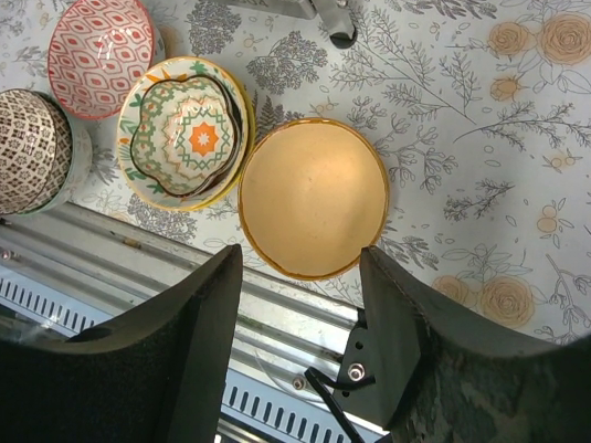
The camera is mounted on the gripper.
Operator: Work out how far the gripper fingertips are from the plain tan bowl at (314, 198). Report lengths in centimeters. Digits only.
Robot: 21.0
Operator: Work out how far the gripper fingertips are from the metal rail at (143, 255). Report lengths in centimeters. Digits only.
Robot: 31.6
